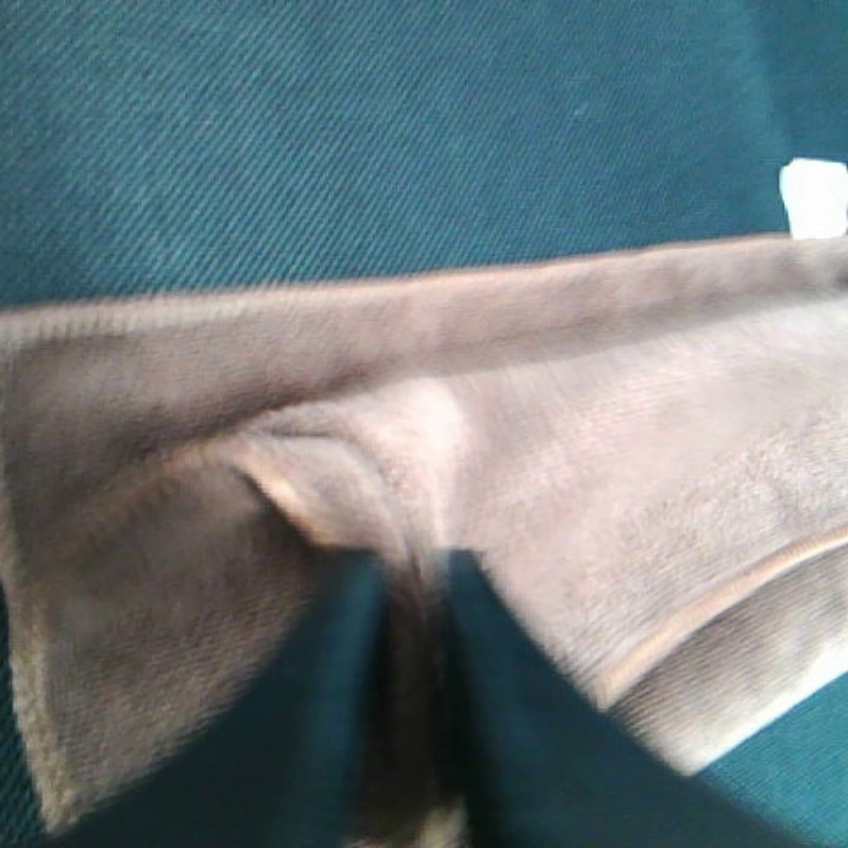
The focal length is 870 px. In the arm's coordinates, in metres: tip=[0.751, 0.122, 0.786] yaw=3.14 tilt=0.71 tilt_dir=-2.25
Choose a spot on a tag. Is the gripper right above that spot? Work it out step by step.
Tag: at (813, 184)
Going straight down, the gripper lands at: (240, 587)
Gap right in the image ≈ 0.210 m
Gap up in the image ≈ 0.135 m
Image right, in the arm's axes = (cos(yaw), sin(yaw)) = (cos(3.14), sin(3.14)) = (-1.000, 0.002)
Image up, in the arm's axes = (-sin(yaw), cos(yaw)) = (-0.002, -1.000)
Move = gap right × image right + gap up × image up = 0.210 × (-1.000, 0.002) + 0.135 × (-0.002, -1.000) = (-0.210, -0.135) m
Goal = tip + move = (0.751, 0.122) + (-0.210, -0.135) = (0.541, -0.013) m
Distance to move = √((-0.210)² + (-0.135)²) = 0.250 m
Lined up (within 0.02 m)? 0.250 ≥ 0.02, so no
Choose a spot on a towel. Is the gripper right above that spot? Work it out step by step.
Towel: at (695, 451)
Going straight down, the gripper lands at: (240, 587)
Gap right in the image ≈ 0.119 m
Gap up in the image ≈ 0.033 m
Image right, in the arm's axes = (cos(yaw), sin(yaw)) = (cos(3.14), sin(3.14)) = (-1.000, 0.002)
Image up, in the arm's axes = (-sin(yaw), cos(yaw)) = (-0.002, -1.000)
Move = gap right × image right + gap up × image up = 0.119 × (-1.000, 0.002) + 0.033 × (-0.002, -1.000) = (-0.119, -0.033) m
Goal = tip + move = (0.751, 0.122) + (-0.119, -0.033) = (0.632, 0.089) m
Distance to move = √((-0.119)² + (-0.033)²) = 0.123 m
Lined up (within 0.02 m)? 0.123 ≥ 0.02, so no
